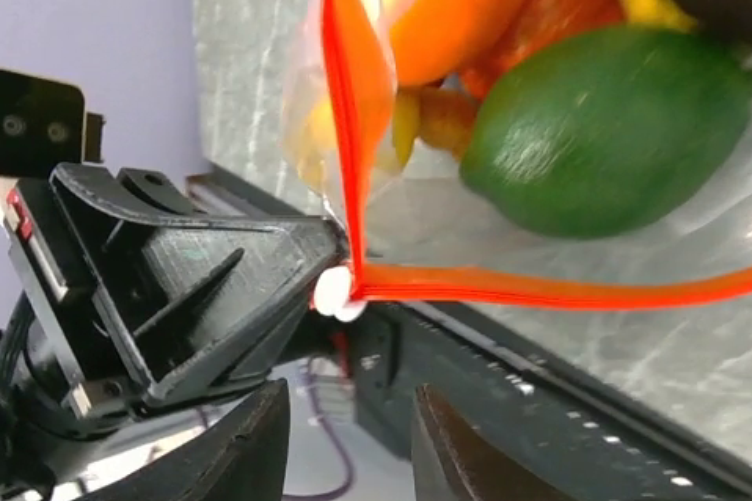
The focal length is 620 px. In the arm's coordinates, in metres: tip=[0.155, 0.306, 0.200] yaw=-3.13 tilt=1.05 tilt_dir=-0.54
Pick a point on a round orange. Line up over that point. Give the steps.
Round orange: at (449, 5)
Going straight down, the gripper lands at: (749, 262)
Offset right in the picture: about -0.066 m
Offset up in the picture: about 0.092 m
Picture right, in the arm's axes = (cos(yaw), sin(yaw)) = (cos(-3.13), sin(-3.13)) = (-1.000, -0.012)
Picture up, in the arm's axes = (-sin(yaw), cos(yaw)) = (0.012, -1.000)
Move = offset right * picture right + offset up * picture up = -0.066 * (-1.000, -0.012) + 0.092 * (0.012, -1.000) = (0.067, -0.091) m
New position = tip + move = (0.155, 0.306) + (0.067, -0.091) = (0.222, 0.215) m
Length of the move = sqrt(0.067^2 + (-0.091)^2) = 0.113 m
Lined up before moving (within 0.02 m)? 0.113 >= 0.02, so no
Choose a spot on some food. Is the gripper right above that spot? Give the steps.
Food: at (611, 126)
Going straight down, the gripper lands at: (749, 262)
Offset right in the picture: about -0.012 m
Offset up in the picture: about 0.055 m
Picture right, in the arm's axes = (cos(yaw), sin(yaw)) = (cos(-3.13), sin(-3.13)) = (-1.000, -0.012)
Picture up, in the arm's axes = (-sin(yaw), cos(yaw)) = (0.012, -1.000)
Move = offset right * picture right + offset up * picture up = -0.012 * (-1.000, -0.012) + 0.055 * (0.012, -1.000) = (0.013, -0.055) m
New position = tip + move = (0.155, 0.306) + (0.013, -0.055) = (0.168, 0.251) m
Length of the move = sqrt(0.013^2 + (-0.055)^2) = 0.057 m
Lined up (within 0.02 m)? 0.057 >= 0.02, so no
